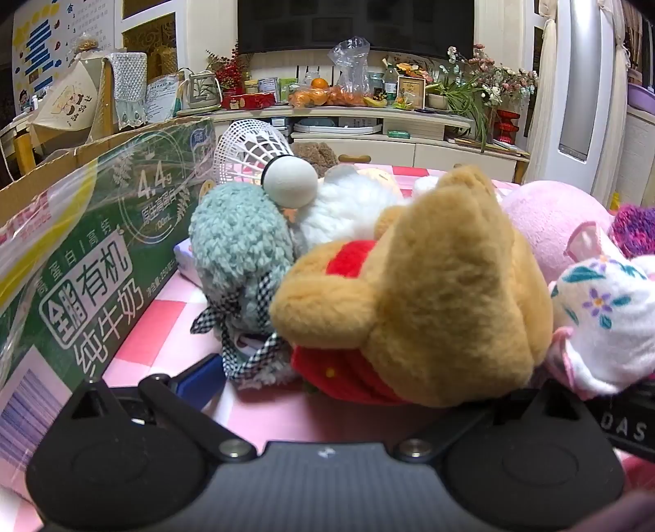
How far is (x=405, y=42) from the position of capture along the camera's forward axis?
1.05 meters

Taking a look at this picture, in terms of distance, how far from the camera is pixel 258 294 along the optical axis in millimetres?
110

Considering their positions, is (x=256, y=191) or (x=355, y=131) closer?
(x=256, y=191)

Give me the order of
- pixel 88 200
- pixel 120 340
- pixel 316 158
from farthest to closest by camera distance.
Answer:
pixel 316 158, pixel 120 340, pixel 88 200

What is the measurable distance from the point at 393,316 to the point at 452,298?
0.01 meters

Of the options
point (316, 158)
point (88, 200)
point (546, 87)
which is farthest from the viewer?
point (546, 87)

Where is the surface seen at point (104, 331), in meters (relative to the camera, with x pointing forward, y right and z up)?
(0.131, -0.118, -0.023)

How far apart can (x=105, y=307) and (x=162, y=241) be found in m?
0.06

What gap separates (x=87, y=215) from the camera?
10.8cm

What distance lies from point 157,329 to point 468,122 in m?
1.45

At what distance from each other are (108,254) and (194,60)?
1617 millimetres

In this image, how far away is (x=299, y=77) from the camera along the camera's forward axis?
48.64 inches

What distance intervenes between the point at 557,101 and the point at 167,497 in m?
1.61

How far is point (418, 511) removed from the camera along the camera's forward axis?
0.04 metres

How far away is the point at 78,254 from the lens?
0.350ft

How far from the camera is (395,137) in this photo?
1.15 meters

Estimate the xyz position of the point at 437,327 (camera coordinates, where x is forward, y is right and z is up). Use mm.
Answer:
(68, 26, -9)

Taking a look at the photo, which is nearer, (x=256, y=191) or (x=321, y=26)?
(x=256, y=191)

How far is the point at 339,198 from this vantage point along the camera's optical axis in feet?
0.42

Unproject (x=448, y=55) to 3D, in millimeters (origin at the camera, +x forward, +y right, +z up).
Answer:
(1062, 583, 1118)

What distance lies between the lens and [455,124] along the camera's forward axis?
1.13 m

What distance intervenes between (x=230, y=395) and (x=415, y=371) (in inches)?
3.59
